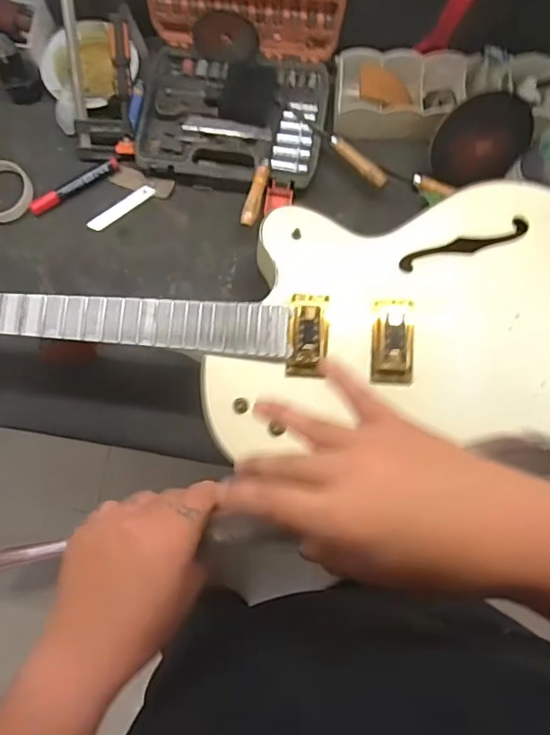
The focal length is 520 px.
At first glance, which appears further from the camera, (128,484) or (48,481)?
(128,484)

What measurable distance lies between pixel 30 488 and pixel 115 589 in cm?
82.8

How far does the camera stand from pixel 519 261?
0.616m

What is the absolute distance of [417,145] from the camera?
705mm

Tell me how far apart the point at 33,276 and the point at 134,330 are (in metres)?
0.234

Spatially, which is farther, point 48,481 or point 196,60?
point 48,481

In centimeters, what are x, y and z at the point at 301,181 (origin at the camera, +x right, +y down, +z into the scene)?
(3.4, -24.7, 70.5)

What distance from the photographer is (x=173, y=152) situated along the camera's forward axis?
2.390 ft

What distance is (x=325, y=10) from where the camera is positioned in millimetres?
674

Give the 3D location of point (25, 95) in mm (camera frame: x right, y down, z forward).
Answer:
(-355, -385, 719)

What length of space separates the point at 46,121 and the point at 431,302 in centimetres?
58.9

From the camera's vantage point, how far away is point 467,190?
2.044 feet

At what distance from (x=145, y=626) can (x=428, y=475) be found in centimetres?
20.1

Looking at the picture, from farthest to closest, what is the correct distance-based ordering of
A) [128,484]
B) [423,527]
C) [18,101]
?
1. [128,484]
2. [18,101]
3. [423,527]

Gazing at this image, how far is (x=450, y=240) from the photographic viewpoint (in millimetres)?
613

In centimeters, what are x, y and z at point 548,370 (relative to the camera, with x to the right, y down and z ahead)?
(29.3, 0.5, 59.0)

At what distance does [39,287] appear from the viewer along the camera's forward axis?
697 millimetres

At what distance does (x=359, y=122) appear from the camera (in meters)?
0.704

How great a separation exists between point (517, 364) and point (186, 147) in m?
0.513

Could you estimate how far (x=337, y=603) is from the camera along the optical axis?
35.3 cm

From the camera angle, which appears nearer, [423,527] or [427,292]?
[423,527]

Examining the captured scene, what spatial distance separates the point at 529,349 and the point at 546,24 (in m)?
0.413

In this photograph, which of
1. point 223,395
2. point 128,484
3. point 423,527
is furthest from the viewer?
point 128,484
